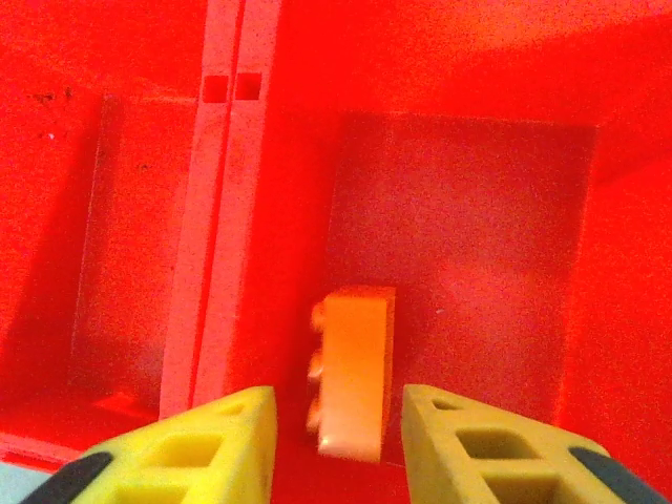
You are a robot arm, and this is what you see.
Guess how far the point at (562, 118) is from the lens.
1. 322 mm
2. 151 mm
3. 71 mm
=> 2
Determine the distance from the point at (653, 422) to the point at (197, 345).
1. 117 mm
2. 19 mm
3. 35 mm
4. 64 mm
=> 1
Camera-to-point at (197, 345) range?
1. 104 mm
2. 215 mm
=> 1
How far does the camera sit from the point at (172, 100)?
1. 41 mm
2. 192 mm
3. 88 mm
4. 418 mm
=> 2
Please compare the point at (162, 291) and the point at (521, 222) and say which is nearer to the camera.
1. the point at (521, 222)
2. the point at (162, 291)
=> 1
Which object, the point at (653, 422) or the point at (27, 126), has more distance to the camera?
1. the point at (653, 422)
2. the point at (27, 126)
=> 2
Could you work out the distance between the point at (562, 118) and the point at (521, 222)?
1. 40 mm
2. 20 mm
=> 1
